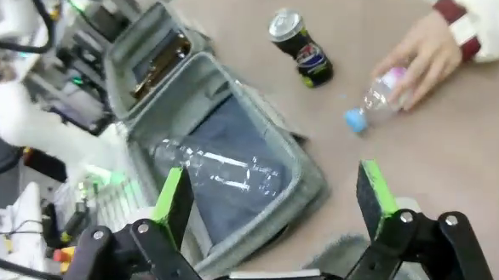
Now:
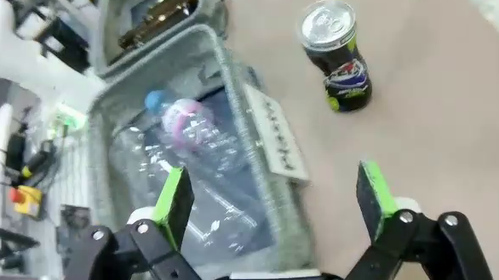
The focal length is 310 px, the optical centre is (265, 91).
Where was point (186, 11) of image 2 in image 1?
[181, 55]
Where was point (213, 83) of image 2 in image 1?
[219, 97]
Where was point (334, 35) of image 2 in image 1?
[290, 28]
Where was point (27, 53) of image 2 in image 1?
[48, 122]
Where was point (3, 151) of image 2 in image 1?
[39, 222]
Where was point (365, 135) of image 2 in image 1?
[337, 96]
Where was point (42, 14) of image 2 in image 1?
hidden
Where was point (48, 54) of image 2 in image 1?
[66, 121]
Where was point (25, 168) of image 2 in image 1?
[63, 233]
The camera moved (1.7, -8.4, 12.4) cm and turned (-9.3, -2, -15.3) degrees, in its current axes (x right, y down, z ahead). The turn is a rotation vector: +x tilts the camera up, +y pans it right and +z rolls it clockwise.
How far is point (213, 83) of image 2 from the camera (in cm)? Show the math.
In image 1: (219, 97)
Lens distortion: small
Without the rotation = (219, 97) rotated by (9.3, 2, 15.3) degrees = (236, 36)
Parallax in y = 36 - 83 = -47 px
Pixels from centre = 36 - 91 = -55 px
Depth = (focal length × move down - pixels from centre × move ahead) / parallax = (310 × (-8.4) - (-55) × 12.4) / (-47) = (-2604 - (-682)) / (-47) = -1922 / (-47) = 40.9 cm
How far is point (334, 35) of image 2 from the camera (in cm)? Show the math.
In image 1: (290, 28)
Lens distortion: small
Without the rotation = (290, 28) rotated by (9.3, 2, 15.3) degrees = (326, -15)
Parallax in y = -15 - 35 = -50 px
Pixels from centre = -15 - 91 = -106 px
Depth = (focal length × move down - pixels from centre × move ahead) / parallax = (310 × (-8.4) - (-106) × 12.4) / (-50) = (-2604 - (-1314.4)) / (-50) = -1289.6 / (-50) = 25.8 cm
